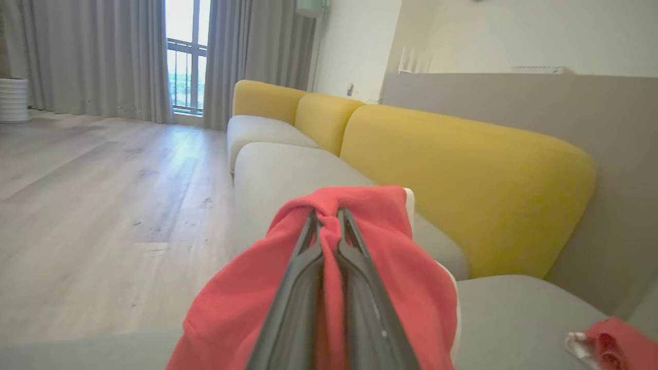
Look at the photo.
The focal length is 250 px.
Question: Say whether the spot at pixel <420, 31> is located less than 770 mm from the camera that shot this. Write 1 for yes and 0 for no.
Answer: 0

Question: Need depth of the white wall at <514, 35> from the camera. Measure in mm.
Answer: 1182 mm

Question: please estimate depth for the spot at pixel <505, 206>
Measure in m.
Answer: 0.653 m

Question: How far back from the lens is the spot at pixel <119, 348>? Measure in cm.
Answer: 26.2 cm

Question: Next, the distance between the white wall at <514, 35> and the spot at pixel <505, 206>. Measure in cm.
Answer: 106.5 cm

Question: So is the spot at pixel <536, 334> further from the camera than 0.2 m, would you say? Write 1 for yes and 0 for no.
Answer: 1

